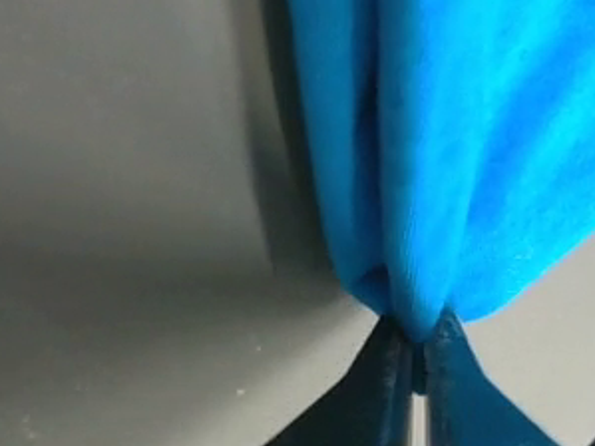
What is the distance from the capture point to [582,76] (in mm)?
134

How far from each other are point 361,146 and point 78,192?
39mm

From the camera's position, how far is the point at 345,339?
0.157 meters

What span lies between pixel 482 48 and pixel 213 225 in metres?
0.047

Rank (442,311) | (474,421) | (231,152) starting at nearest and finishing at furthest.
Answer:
(474,421) < (231,152) < (442,311)

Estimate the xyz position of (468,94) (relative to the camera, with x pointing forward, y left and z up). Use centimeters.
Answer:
(11.2, -2.5, 1.9)

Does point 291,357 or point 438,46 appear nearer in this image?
point 438,46

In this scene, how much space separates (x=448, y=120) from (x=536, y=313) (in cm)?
12.9

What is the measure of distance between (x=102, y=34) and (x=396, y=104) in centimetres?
3.9

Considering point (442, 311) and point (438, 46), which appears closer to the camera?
point (438, 46)

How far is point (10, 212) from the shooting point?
0.309ft

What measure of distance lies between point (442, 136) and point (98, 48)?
0.048 metres

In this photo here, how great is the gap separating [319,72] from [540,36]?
44 millimetres

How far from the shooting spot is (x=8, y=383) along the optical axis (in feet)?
0.350

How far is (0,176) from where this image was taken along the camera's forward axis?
91mm

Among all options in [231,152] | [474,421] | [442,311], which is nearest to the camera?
[474,421]

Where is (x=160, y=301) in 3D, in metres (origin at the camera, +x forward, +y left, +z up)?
(0.117, 0.020, -0.011)

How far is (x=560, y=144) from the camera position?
13.8cm

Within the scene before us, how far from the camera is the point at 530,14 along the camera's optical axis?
12.1 centimetres

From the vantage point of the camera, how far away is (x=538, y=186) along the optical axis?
0.139 metres

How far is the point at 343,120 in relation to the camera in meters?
0.109

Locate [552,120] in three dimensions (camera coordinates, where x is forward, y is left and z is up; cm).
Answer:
(13.4, -4.5, 1.8)

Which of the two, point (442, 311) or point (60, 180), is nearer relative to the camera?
point (60, 180)
